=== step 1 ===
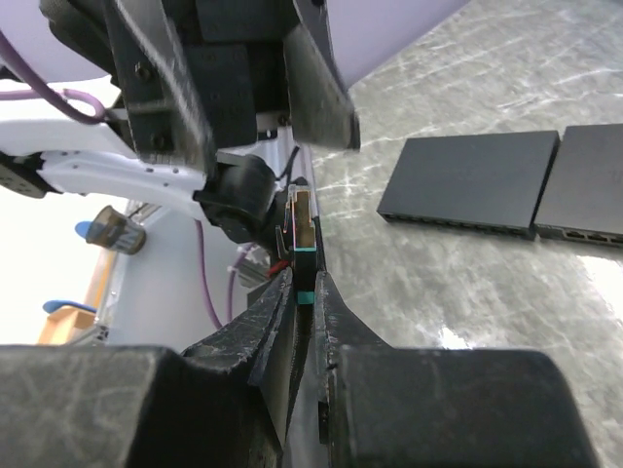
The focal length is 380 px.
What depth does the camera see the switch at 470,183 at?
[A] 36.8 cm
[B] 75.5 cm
[A]
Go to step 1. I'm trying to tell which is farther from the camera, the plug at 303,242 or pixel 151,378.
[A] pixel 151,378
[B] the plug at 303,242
[B]
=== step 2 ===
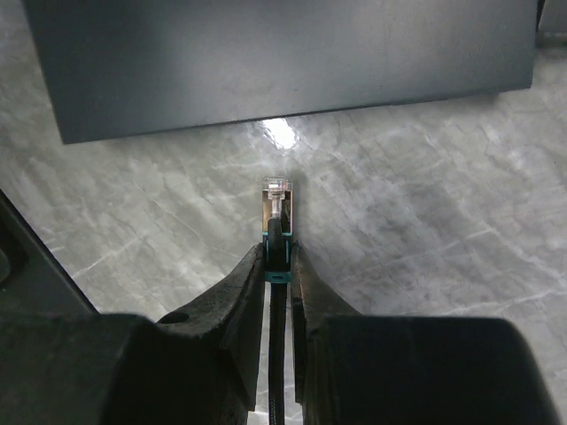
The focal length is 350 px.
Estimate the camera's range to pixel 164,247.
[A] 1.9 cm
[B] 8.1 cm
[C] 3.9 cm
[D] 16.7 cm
[D]
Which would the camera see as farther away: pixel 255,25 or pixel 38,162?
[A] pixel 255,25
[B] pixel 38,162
[B]
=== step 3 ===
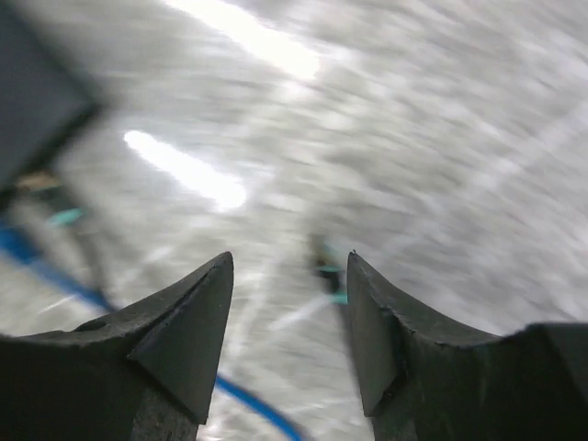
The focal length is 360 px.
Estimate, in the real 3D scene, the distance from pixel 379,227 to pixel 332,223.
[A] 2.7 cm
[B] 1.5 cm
[A]
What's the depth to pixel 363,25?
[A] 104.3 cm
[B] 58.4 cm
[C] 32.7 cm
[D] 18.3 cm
[D]
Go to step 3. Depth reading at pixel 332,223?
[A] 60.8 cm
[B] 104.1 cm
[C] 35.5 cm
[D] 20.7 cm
[D]
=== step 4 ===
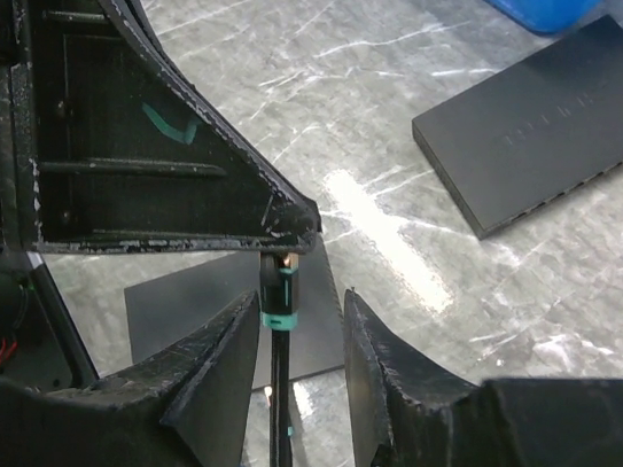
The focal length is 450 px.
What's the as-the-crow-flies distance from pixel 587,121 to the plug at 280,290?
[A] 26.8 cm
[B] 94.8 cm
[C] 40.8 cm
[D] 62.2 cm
[A]
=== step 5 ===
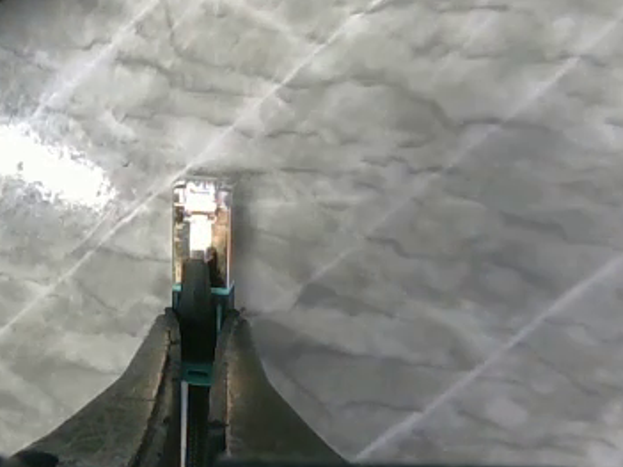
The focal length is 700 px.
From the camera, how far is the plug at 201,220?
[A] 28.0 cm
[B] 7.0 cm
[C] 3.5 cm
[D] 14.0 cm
[D]
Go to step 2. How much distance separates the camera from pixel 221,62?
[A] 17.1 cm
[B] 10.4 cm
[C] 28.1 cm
[B]
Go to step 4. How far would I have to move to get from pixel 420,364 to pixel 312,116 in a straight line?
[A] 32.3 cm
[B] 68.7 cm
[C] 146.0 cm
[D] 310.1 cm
[A]
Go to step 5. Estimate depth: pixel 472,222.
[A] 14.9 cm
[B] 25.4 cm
[A]
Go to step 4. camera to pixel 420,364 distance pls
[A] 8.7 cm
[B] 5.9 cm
[A]
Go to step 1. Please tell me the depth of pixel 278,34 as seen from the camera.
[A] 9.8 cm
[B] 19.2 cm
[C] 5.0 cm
[B]
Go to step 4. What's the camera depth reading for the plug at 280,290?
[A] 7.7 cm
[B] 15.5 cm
[B]
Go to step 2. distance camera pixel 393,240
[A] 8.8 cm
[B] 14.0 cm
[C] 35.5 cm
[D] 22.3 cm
[B]
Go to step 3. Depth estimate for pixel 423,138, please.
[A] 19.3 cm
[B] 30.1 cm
[A]
